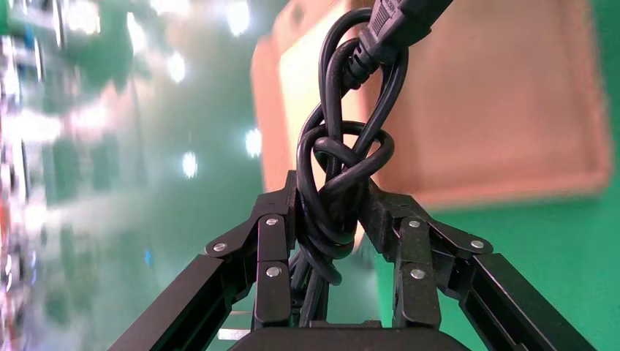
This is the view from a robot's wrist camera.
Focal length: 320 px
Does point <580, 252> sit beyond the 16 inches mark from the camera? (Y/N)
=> N
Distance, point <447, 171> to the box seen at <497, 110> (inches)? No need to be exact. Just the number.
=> 3
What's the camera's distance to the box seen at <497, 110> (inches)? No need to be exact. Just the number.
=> 13
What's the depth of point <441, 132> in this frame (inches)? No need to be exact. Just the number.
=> 14
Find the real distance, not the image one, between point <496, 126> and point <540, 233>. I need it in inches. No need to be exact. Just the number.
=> 4
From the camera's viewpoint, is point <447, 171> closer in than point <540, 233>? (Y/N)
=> N
